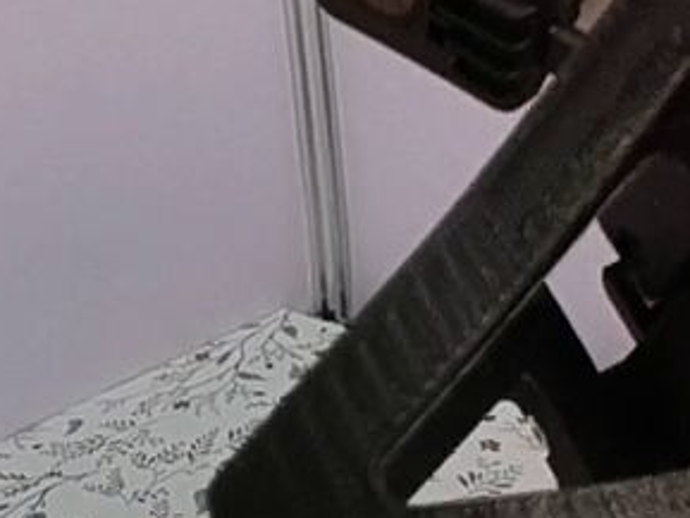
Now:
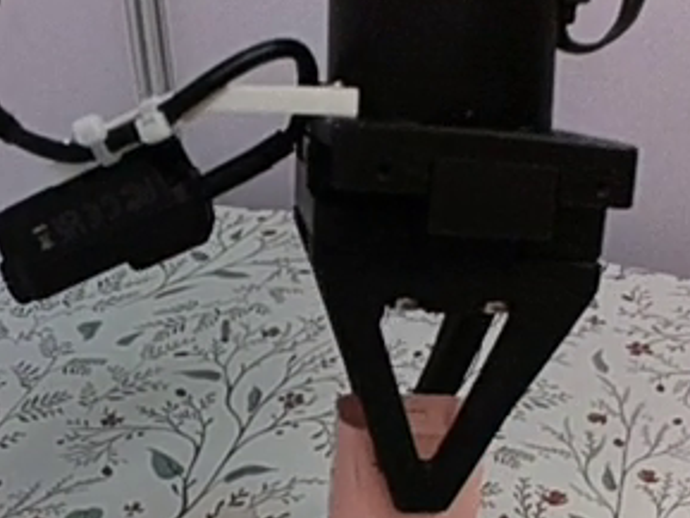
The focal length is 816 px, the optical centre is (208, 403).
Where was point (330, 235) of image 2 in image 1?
moved
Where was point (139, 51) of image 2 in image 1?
[307, 153]
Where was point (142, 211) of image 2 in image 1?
moved
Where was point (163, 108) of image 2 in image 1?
moved
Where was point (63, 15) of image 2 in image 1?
[222, 117]
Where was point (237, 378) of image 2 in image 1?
out of view
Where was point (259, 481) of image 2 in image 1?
out of view
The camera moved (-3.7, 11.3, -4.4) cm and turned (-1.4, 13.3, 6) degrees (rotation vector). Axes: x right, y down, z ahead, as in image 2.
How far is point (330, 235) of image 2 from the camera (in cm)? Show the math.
Same point in image 1: it moved, so can't triangulate
Depth ~ 16.4 cm
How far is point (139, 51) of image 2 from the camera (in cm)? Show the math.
Same point in image 1: (307, 153)
Lens distortion: too large to triangulate
Depth ~ 83.3 cm
